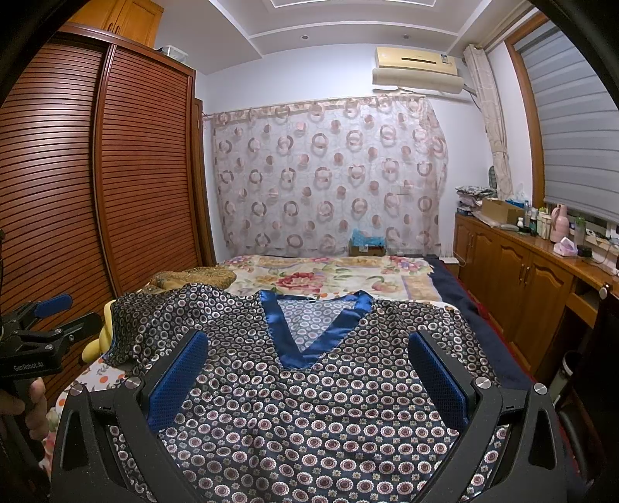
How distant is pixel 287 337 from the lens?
34.0 cm

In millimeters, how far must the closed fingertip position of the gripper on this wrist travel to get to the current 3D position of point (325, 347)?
201

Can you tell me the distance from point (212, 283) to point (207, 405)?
0.298 metres

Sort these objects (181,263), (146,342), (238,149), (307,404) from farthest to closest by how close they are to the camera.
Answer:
1. (238,149)
2. (181,263)
3. (146,342)
4. (307,404)

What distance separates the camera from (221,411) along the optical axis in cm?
22.1

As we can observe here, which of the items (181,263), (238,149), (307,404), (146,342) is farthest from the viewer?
(238,149)

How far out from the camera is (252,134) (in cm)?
210.0

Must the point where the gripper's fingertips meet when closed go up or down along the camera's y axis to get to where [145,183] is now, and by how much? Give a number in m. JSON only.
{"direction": "up", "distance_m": 0.451}

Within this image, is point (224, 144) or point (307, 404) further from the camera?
point (224, 144)

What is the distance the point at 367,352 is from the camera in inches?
11.81

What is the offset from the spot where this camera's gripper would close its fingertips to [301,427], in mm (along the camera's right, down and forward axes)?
(-6, 119, 73)

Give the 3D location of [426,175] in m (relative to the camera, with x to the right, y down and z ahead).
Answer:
(1.089, -0.847, 1.904)

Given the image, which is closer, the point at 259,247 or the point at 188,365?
the point at 188,365

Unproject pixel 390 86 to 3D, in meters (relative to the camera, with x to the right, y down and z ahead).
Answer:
(0.775, -1.690, 1.690)

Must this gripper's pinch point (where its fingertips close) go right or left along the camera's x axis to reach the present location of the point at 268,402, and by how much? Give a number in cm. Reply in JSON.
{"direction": "left", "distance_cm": 4.2}

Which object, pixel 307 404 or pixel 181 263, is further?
pixel 181 263

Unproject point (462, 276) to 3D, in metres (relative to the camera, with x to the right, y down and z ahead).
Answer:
(1.417, 0.077, 1.895)

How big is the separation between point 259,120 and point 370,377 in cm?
244.0

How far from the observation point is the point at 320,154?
2070mm

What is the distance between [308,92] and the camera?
1878mm

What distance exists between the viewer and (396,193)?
203.8cm

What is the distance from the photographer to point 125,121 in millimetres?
704

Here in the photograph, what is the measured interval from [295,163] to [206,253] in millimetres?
1201

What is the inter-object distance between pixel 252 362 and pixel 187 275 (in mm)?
347

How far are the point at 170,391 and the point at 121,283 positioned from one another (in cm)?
105.4

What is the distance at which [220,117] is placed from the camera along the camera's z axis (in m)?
2.081

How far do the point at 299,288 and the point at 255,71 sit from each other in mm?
2309
